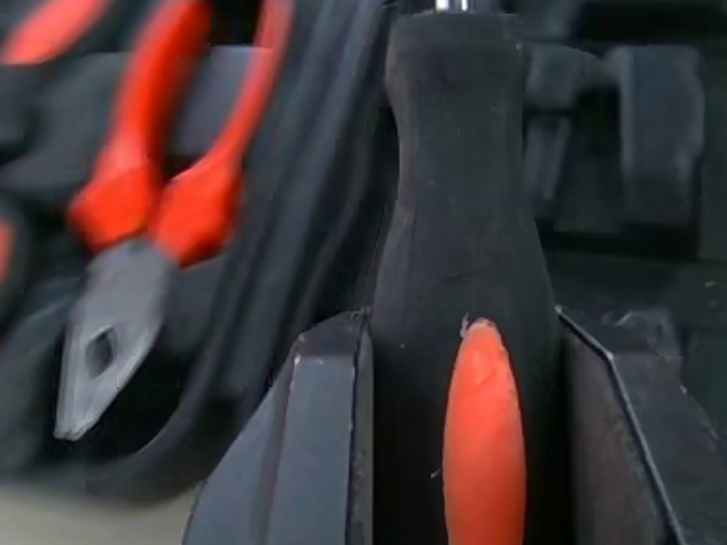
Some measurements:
between the point at x=587, y=349 and the point at x=252, y=267 which is further from camera

The point at x=252, y=267

Which has the larger depth value, the point at x=558, y=462 or the point at x=550, y=14?

The point at x=550, y=14

Straight-line distance, the point at x=127, y=298 to the point at x=67, y=30? Measure in mm.

Roughly 95 mm

how much further is the point at x=67, y=30 than the point at x=127, y=298 from the cam
Measure in mm.

Roughly 47 mm

